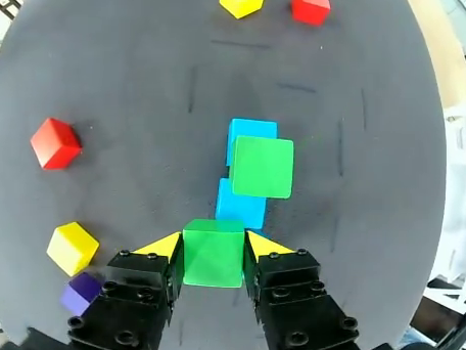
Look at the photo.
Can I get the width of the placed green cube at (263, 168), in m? It measures about 0.031 m.
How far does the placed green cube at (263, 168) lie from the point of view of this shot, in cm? Estimated at 10.4 cm.
